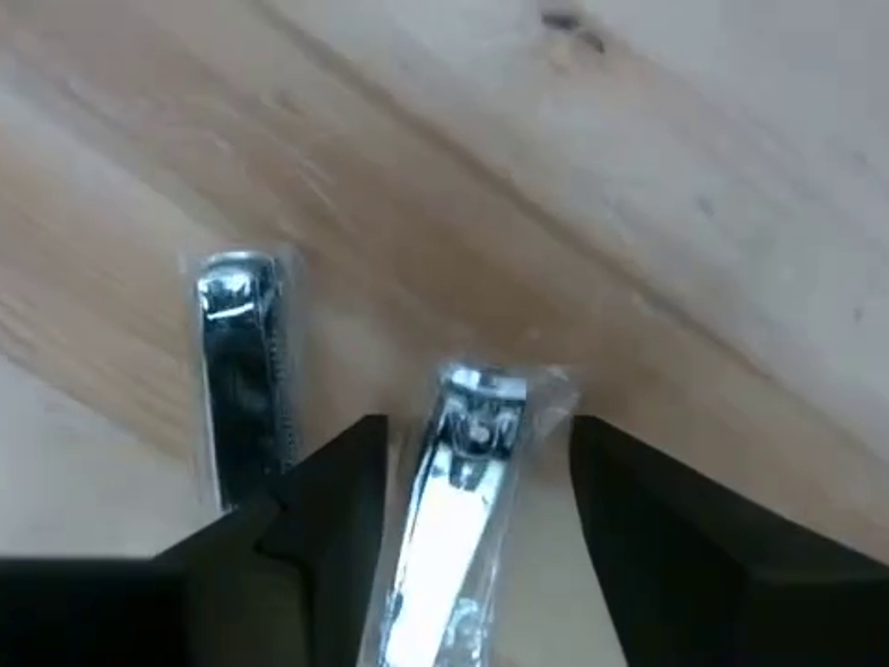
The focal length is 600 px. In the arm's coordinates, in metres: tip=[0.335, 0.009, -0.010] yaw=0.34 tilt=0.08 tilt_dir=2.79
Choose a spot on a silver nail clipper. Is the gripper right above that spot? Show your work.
Silver nail clipper: at (460, 484)
Where the gripper would land: (482, 439)
Gap right in the picture ≈ -0.004 m
Gap up in the picture ≈ -0.007 m
Picture right, in the arm's axes = (cos(yaw), sin(yaw)) = (cos(0.34), sin(0.34)) = (0.943, 0.333)
Picture up, in the arm's axes = (-sin(yaw), cos(yaw)) = (-0.333, 0.943)
Move = gap right × picture right + gap up × picture up = -0.004 × (0.943, 0.333) + (-0.007) × (-0.333, 0.943) = (-0.001, -0.008) m
Goal = tip + move = (0.335, 0.009) + (-0.001, -0.008) = (0.334, 0.001) m
Length of the move = √((-0.001)² + (-0.008)²) = 0.008 m
Lined up (within 0.02 m)? 0.008 < 0.02, so yes
